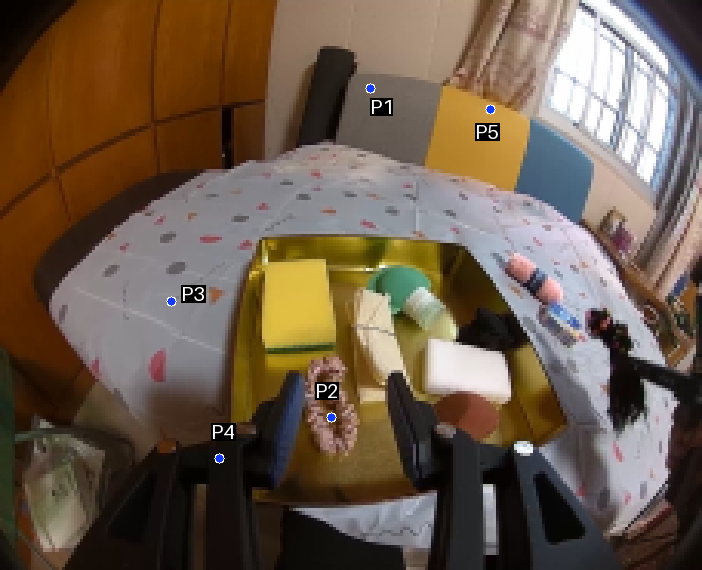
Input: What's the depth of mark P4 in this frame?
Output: 61 millimetres or so.
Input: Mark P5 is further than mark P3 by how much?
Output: Approximately 438 millimetres.
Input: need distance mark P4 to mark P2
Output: 156 millimetres or so.
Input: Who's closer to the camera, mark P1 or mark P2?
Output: Mark P2, I think.
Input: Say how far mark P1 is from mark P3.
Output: They're about 1067 millimetres apart.
